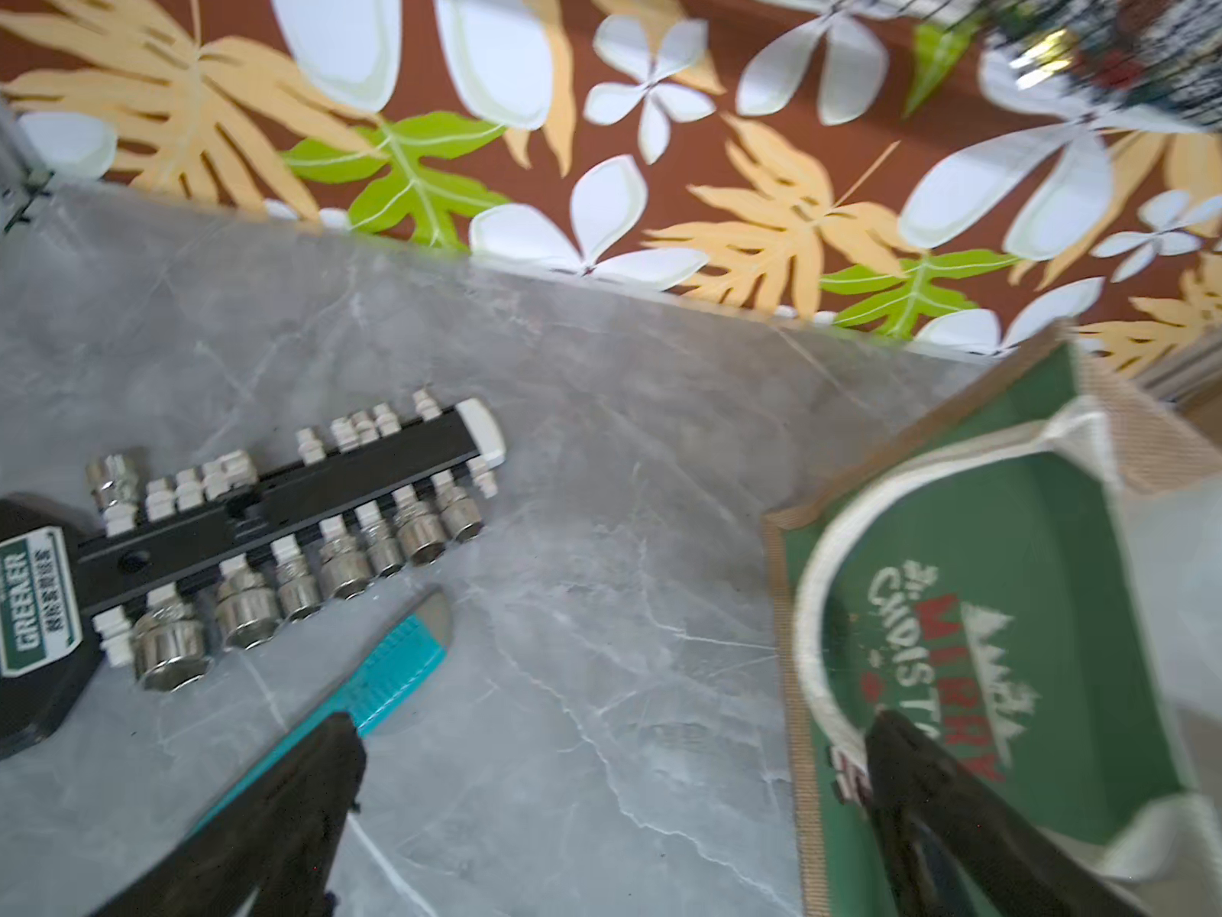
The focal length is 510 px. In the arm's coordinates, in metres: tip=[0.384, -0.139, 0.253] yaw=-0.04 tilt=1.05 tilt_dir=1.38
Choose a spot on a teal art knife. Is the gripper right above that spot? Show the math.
Teal art knife: at (408, 651)
Going straight down, the gripper lands at: (504, 782)
Gap right in the picture ≈ -0.062 m
Gap up in the picture ≈ 0.061 m
Picture right, in the arm's axes = (cos(yaw), sin(yaw)) = (cos(-0.04), sin(-0.04)) = (0.999, -0.040)
Picture up, in the arm's axes = (-sin(yaw), cos(yaw)) = (0.040, 0.999)
Move = gap right × picture right + gap up × picture up = -0.062 × (0.999, -0.040) + 0.061 × (0.040, 0.999) = (-0.059, 0.063) m
Goal = tip + move = (0.384, -0.139) + (-0.059, 0.063) = (0.325, -0.076) m
Distance to move = √((-0.059)² + 0.063²) = 0.086 m
Lined up (within 0.02 m)? 0.086 ≥ 0.02, so no
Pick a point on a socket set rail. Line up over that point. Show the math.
Socket set rail: at (220, 523)
Going straight down, the gripper lands at: (504, 782)
Gap right in the picture ≈ -0.180 m
Gap up in the picture ≈ 0.121 m
Picture right, in the arm's axes = (cos(yaw), sin(yaw)) = (cos(-0.04), sin(-0.04)) = (0.999, -0.040)
Picture up, in the arm's axes = (-sin(yaw), cos(yaw)) = (0.040, 0.999)
Move = gap right × picture right + gap up × picture up = -0.180 × (0.999, -0.040) + 0.121 × (0.040, 0.999) = (-0.175, 0.128) m
Goal = tip + move = (0.384, -0.139) + (-0.175, 0.128) = (0.209, -0.011) m
Distance to move = √((-0.175)² + 0.128²) = 0.217 m
Lined up to begin with (within 0.02 m)? 0.217 ≥ 0.02, so no
